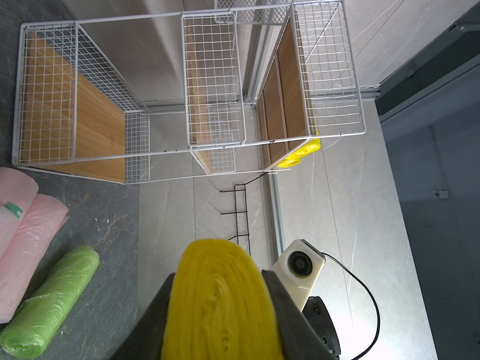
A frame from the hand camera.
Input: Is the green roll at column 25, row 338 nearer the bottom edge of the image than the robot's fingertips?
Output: yes
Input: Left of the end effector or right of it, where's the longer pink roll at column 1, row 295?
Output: left
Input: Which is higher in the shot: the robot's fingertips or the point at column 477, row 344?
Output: the robot's fingertips
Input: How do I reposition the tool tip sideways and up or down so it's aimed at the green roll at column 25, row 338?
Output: 22.9 centimetres left, 18.0 centimetres down
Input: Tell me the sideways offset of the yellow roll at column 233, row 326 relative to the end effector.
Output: 0.4 centimetres right
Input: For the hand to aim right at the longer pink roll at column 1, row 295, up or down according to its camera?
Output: down
